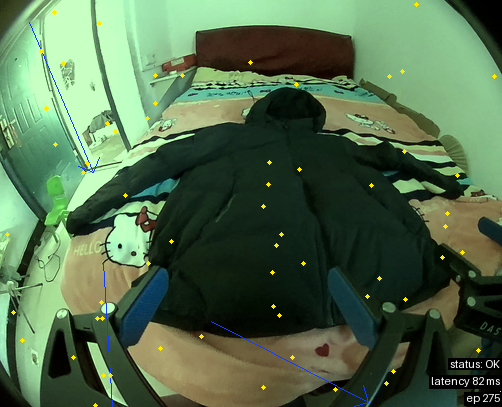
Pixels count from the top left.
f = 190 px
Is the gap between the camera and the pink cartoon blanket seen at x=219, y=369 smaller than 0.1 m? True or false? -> False.
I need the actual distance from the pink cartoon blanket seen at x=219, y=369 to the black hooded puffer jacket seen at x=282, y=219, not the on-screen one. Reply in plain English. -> Straight-line distance, the pink cartoon blanket seen at x=219, y=369 to the black hooded puffer jacket seen at x=282, y=219: 0.237 m.
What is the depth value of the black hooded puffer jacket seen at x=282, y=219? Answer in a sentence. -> Looking through the camera, the black hooded puffer jacket seen at x=282, y=219 is about 0.297 m away.
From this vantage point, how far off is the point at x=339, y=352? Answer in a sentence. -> The point at x=339, y=352 lies at roughly 0.196 m from the camera.
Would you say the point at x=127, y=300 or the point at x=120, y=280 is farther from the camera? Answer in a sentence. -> Seen from the camera, of the point at x=127, y=300 and the point at x=120, y=280 the further one is the point at x=120, y=280.
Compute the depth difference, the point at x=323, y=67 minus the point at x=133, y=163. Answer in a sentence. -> The distance from the camera to the point at x=323, y=67 exceeds that to the point at x=133, y=163 by 0.758 m.
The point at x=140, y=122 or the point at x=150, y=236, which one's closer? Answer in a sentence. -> From the camera's viewpoint, the closer of the point at x=150, y=236 and the point at x=140, y=122 is the point at x=150, y=236.
